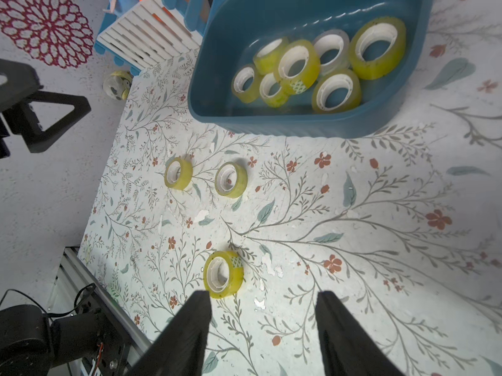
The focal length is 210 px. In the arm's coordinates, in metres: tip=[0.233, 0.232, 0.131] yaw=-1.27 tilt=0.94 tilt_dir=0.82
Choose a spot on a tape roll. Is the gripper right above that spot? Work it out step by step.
Tape roll: at (387, 28)
Where the gripper would land: (338, 281)
Error right in the picture ≈ 0.073 m
Error up in the picture ≈ 0.209 m
Picture right, in the arm's axes = (cos(yaw), sin(yaw)) = (cos(-1.27), sin(-1.27)) = (0.296, -0.955)
Picture up, in the arm's axes = (-sin(yaw), cos(yaw)) = (0.955, 0.296)
Move = error right · picture right + error up · picture up = 0.073 · (0.296, -0.955) + 0.209 · (0.955, 0.296) = (0.221, -0.008) m
Goal = tip + move = (0.233, 0.232) + (0.221, -0.008) = (0.454, 0.224) m
Distance to move = √(0.221² + (-0.008)²) = 0.221 m
Lined up (within 0.02 m)? 0.221 ≥ 0.02, so no
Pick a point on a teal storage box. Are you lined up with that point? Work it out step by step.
Teal storage box: at (247, 24)
Where the gripper would land: (338, 281)
Error right in the picture ≈ -0.083 m
Error up in the picture ≈ 0.313 m
Picture right, in the arm's axes = (cos(yaw), sin(yaw)) = (cos(-1.27), sin(-1.27)) = (0.296, -0.955)
Picture up, in the arm's axes = (-sin(yaw), cos(yaw)) = (0.955, 0.296)
Move = error right · picture right + error up · picture up = -0.083 · (0.296, -0.955) + 0.313 · (0.955, 0.296) = (0.274, 0.172) m
Goal = tip + move = (0.233, 0.232) + (0.274, 0.172) = (0.507, 0.404) m
Distance to move = √(0.274² + 0.172²) = 0.324 m
Lined up (within 0.02 m)? 0.324 ≥ 0.02, so no
